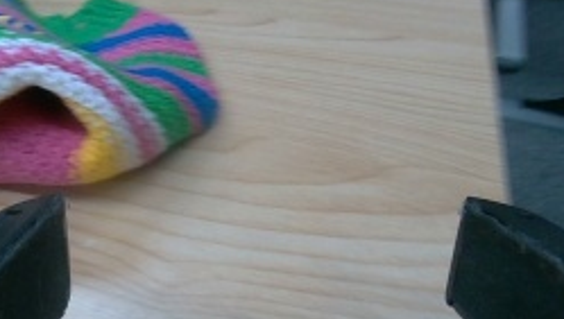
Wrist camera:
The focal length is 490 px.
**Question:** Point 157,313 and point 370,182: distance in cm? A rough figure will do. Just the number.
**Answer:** 9

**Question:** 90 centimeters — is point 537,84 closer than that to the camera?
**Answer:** no

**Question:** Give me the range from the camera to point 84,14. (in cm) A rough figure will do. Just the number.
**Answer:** 25

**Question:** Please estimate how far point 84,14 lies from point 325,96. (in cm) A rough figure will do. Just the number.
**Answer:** 13

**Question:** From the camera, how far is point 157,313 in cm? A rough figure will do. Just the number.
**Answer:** 14

